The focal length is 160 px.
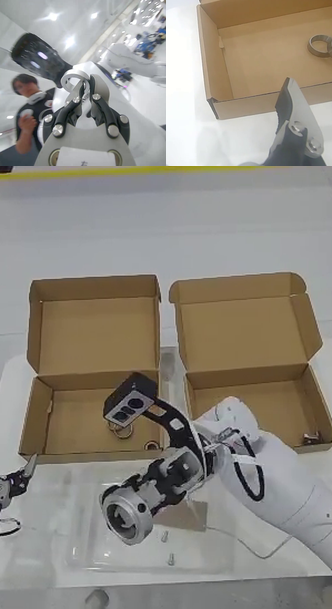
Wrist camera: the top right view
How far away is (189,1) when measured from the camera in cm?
163.2

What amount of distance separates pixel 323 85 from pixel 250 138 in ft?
0.38

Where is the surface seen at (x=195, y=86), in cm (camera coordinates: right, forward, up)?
(-9.3, 28.1, -0.8)

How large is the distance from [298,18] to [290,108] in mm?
311

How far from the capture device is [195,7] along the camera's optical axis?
40.1 cm

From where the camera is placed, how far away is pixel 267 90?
10.95 inches

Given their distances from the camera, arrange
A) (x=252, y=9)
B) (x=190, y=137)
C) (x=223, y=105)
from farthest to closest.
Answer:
(x=252, y=9) → (x=190, y=137) → (x=223, y=105)

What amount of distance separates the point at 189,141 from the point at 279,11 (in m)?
0.31

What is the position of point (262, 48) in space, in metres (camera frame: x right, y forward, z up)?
(0.026, 0.324, 0.066)

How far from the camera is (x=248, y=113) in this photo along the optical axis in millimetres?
247

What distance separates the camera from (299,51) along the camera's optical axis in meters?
0.32

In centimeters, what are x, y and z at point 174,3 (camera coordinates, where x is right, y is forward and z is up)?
(-80.4, 162.7, 89.5)

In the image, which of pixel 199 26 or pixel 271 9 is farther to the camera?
pixel 271 9

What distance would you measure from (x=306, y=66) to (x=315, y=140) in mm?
225

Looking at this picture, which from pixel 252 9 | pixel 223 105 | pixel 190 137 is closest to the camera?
pixel 223 105

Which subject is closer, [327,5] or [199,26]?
[199,26]

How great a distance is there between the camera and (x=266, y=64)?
0.30 meters

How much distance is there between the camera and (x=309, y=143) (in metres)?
0.09

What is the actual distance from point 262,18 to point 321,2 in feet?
0.40

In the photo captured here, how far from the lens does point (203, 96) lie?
0.891 feet

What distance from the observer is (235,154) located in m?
0.23

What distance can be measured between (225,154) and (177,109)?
4.15 inches

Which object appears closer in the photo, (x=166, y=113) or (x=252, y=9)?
(x=166, y=113)
